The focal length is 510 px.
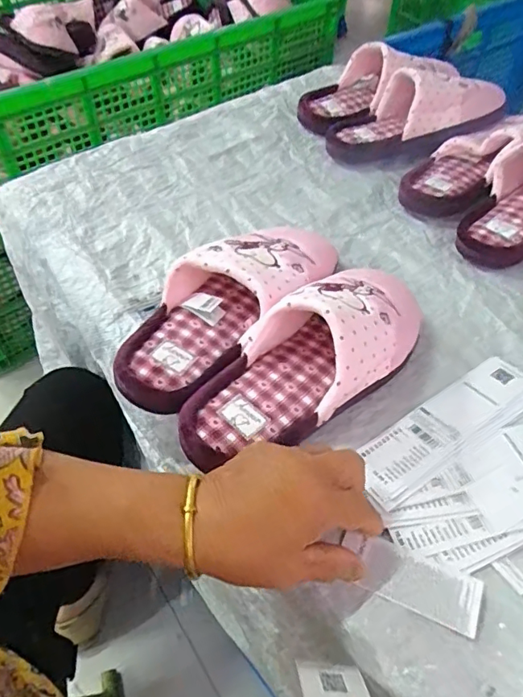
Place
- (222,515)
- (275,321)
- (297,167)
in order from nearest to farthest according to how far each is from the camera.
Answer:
1. (222,515)
2. (275,321)
3. (297,167)

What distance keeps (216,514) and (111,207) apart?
41.7cm

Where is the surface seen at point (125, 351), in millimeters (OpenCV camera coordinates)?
(-113, 2, 425)

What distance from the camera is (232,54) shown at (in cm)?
100.6

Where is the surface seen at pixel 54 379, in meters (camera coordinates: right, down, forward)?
(-0.236, 0.035, 0.583)

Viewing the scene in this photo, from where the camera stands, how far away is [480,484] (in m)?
0.39

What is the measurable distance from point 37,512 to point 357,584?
0.21m

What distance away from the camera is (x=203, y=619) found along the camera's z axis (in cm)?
79.8

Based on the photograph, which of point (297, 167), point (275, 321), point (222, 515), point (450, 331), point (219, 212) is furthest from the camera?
point (297, 167)

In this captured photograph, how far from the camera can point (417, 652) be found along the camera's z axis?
32.0 cm

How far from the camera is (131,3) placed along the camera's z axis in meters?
1.27

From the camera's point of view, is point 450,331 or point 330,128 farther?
point 330,128

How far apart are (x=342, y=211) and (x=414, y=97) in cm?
18.7

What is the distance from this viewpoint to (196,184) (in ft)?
2.09

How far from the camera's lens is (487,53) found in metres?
1.16

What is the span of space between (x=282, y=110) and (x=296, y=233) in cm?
32.2

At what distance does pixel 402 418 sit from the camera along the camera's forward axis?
17.00 inches

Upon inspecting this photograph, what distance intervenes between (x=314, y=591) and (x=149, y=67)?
0.89m

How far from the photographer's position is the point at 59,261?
535 mm

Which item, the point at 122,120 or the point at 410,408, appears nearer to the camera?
the point at 410,408

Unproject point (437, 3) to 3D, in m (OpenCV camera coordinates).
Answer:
(0.721, -1.415, 2.098)

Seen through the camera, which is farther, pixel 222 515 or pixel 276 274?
pixel 276 274

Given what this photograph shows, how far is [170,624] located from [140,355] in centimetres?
55.5
